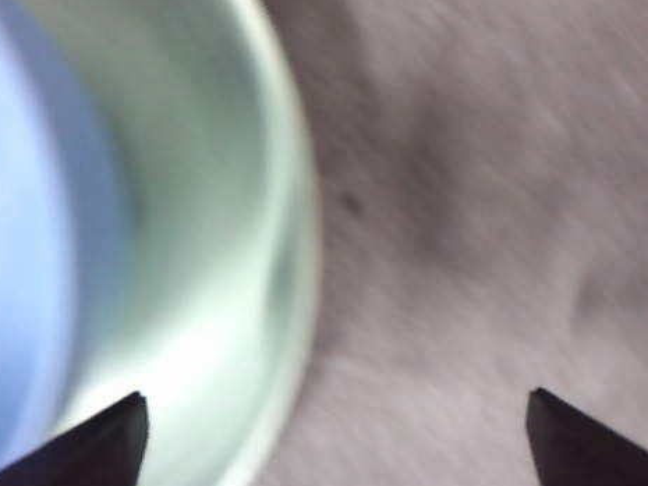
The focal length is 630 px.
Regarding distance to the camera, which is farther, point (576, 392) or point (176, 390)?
point (176, 390)

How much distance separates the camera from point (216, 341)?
0.546 feet

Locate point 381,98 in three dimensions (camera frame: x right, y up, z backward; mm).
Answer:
(14, 34, -150)

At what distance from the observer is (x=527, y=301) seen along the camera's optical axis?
0.147 m

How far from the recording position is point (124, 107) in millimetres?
165

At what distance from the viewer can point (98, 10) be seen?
0.164 m

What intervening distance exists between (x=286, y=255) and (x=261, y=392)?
3.7cm

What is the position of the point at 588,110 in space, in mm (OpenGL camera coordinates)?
(59, 29, -140)

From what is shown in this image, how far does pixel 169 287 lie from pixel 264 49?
0.071 metres

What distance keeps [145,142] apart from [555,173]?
102 mm

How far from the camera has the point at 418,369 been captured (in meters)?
0.155

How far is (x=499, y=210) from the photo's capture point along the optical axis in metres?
0.147

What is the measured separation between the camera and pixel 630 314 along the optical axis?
142 mm

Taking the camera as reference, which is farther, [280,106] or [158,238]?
[158,238]

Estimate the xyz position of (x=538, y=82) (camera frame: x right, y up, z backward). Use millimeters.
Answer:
(48, 36, -142)

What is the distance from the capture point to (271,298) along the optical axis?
0.531 ft

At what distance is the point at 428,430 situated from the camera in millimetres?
156

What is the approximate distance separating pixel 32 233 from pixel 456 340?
117 mm

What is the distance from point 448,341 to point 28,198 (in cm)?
11.8

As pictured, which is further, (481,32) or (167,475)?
(167,475)

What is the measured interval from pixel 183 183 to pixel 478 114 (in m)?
0.076
